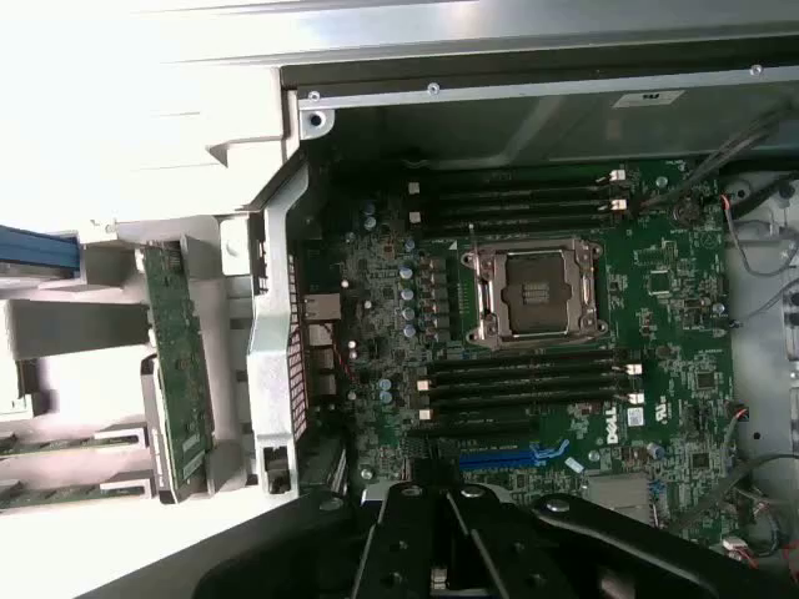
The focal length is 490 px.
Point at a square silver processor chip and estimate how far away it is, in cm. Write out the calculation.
Location: (537, 300)
Edge pixels: (477, 297), (593, 289)
Size in the image = √((593 - 477)² + (297 - 289)²) = 116 px
Actual size ≈ 8.3 cm
Depth = focal length · actual size / size in the image = 490 · 8.3 / 116 = 35.1 cm
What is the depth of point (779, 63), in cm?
21.3
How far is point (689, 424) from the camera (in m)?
0.356
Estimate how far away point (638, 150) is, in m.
0.339
